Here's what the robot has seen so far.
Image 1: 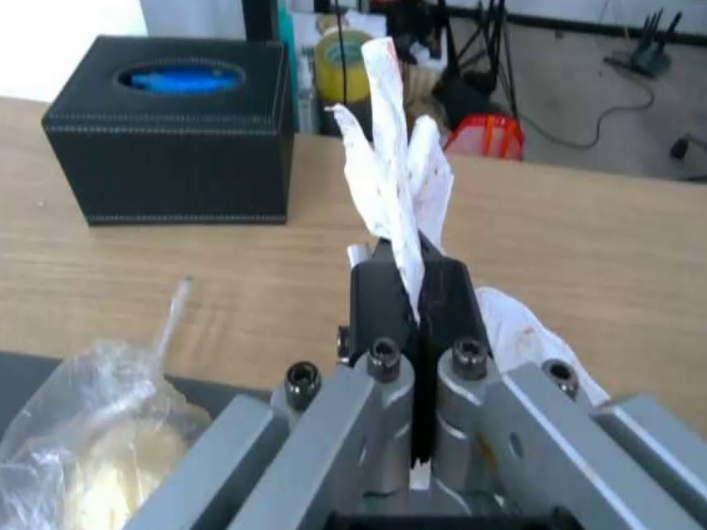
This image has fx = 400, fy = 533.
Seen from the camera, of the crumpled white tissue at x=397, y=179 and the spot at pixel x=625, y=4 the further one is the spot at pixel x=625, y=4.
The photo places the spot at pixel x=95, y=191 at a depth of 389 mm.
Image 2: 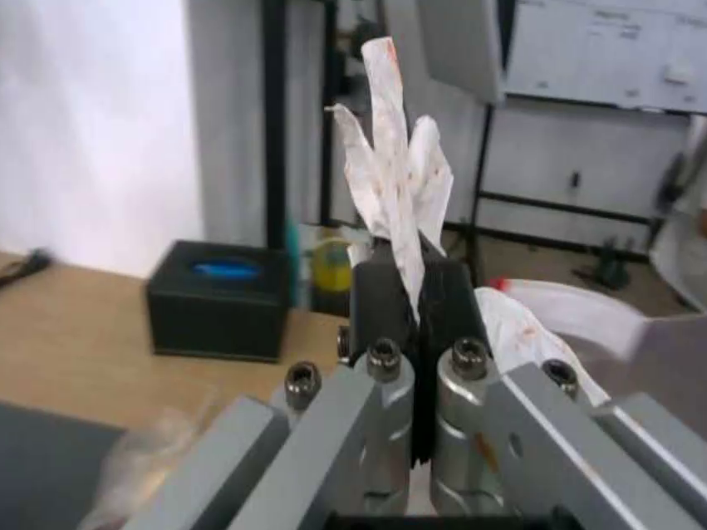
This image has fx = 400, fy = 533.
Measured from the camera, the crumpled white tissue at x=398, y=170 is 130 mm away.
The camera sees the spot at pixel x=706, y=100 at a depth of 2314 mm.
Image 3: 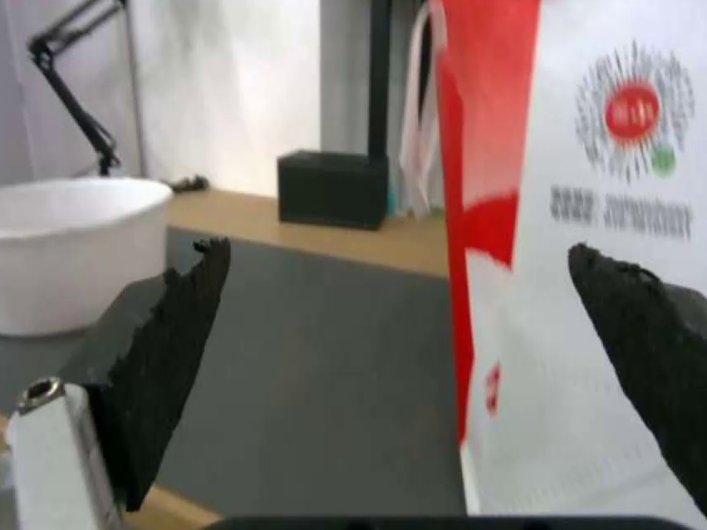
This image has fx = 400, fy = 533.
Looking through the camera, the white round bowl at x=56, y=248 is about 401 mm away.
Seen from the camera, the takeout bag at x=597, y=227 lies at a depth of 190 mm.
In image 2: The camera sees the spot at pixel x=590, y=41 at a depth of 2314 mm.
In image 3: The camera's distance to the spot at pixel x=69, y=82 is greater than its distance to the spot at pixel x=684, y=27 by 931 mm.
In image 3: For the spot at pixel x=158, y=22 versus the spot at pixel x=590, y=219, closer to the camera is the spot at pixel x=590, y=219.
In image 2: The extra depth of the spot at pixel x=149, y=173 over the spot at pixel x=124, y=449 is 273 mm.
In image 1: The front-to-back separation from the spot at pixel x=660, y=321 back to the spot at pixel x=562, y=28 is 2111 mm.
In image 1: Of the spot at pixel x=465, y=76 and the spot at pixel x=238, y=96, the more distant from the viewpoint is the spot at pixel x=465, y=76.
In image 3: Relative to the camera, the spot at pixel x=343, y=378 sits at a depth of 395 mm.
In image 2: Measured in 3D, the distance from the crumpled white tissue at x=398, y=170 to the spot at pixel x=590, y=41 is 2764 mm.
